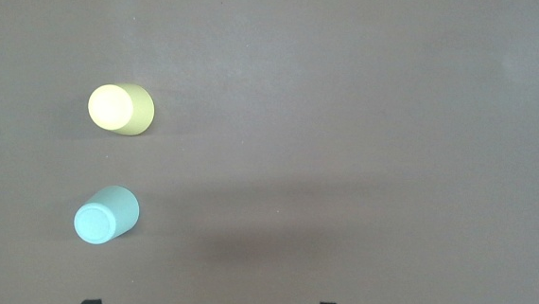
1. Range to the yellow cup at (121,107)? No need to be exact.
18in
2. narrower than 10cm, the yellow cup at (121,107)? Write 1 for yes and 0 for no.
1
